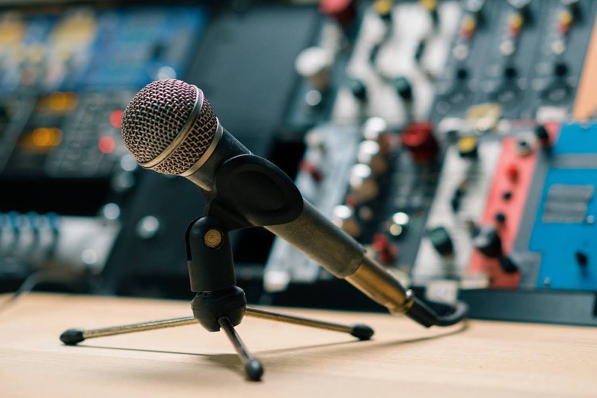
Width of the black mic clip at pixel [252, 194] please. Roughly 39 mm
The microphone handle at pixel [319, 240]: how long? Roughly 144 mm
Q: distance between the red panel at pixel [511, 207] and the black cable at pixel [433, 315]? Roughly 151 mm
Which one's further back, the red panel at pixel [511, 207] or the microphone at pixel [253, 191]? The red panel
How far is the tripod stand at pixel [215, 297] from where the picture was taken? Roughly 610 mm
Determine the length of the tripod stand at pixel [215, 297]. Roughly 169 mm
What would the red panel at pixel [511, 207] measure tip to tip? Roughly 128 mm
